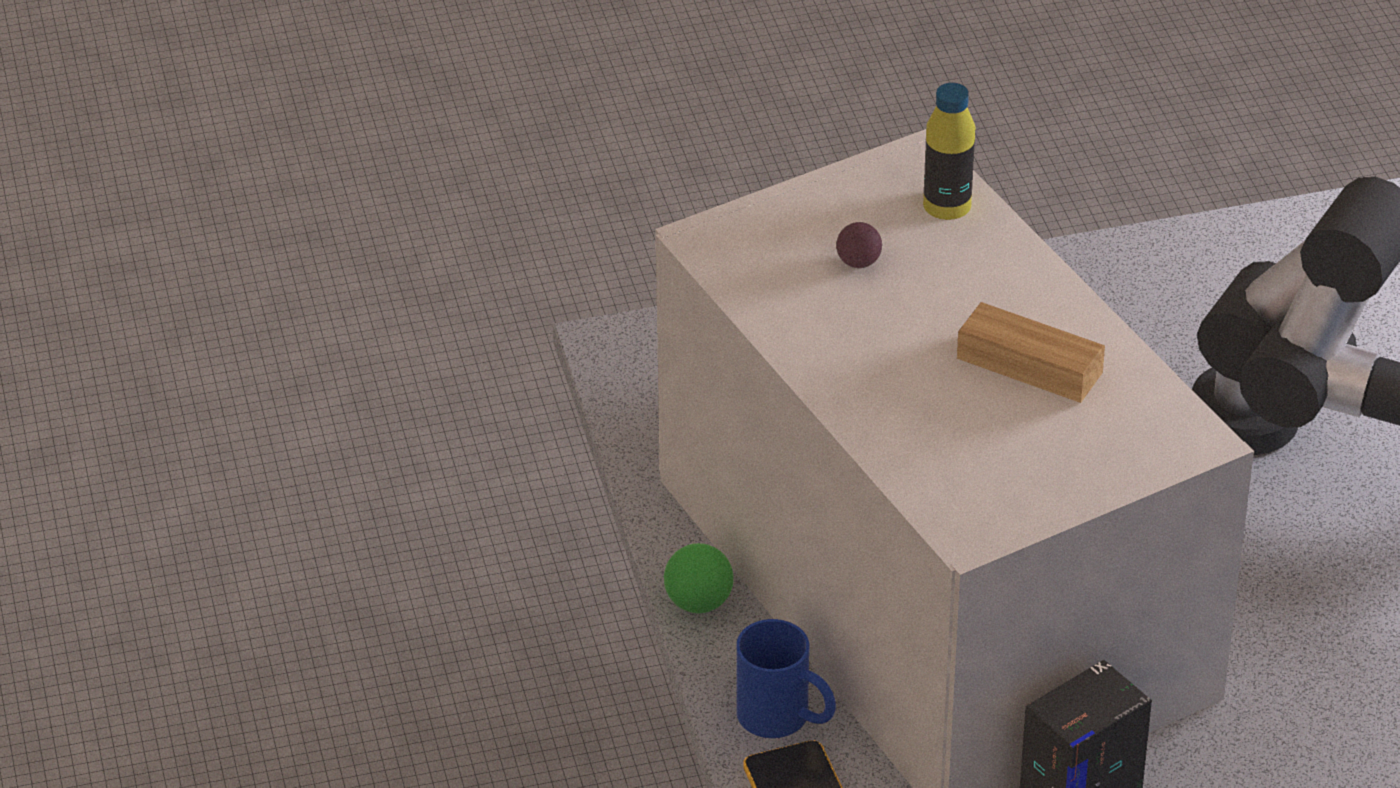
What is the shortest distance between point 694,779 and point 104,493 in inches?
35.37

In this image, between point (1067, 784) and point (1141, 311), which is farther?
point (1141, 311)

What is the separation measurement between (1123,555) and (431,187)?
2176mm

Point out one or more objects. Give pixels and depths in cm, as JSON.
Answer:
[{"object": "block", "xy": [1030, 352], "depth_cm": 348.9}, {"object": "bottle", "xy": [949, 154], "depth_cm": 362.8}]

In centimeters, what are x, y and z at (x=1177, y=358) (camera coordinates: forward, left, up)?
(401.0, -48.9, 3.6)

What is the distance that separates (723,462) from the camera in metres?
3.71

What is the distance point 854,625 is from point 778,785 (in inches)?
6.36

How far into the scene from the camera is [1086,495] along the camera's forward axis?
340.3 centimetres

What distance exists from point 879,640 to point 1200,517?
0.31 meters

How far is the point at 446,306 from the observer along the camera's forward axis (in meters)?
5.25

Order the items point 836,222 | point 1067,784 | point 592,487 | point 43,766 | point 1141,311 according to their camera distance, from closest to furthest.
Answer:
point 1067,784 < point 836,222 < point 1141,311 < point 43,766 < point 592,487

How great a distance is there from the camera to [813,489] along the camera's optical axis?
3542 mm

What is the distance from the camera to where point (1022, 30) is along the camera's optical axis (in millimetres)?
5693

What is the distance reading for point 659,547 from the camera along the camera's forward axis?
3811 mm

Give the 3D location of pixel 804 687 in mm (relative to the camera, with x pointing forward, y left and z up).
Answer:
(3602, -96, -270)

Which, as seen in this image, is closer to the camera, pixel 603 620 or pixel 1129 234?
pixel 1129 234

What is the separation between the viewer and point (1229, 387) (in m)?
3.88

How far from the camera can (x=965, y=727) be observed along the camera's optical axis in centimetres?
347.0
